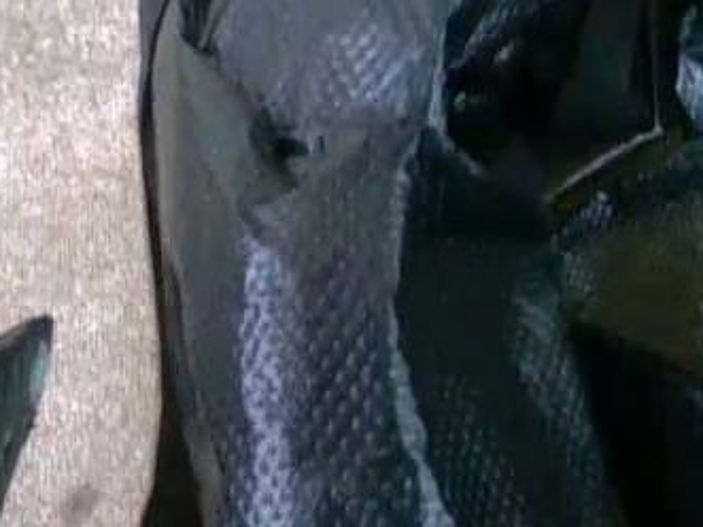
depth to pixel 124,404: 32.1 cm
pixel 81,358 depth from viewpoint: 32.2 cm
pixel 117,523 camera range: 30.7 cm
depth at pixel 109,245: 33.8 cm
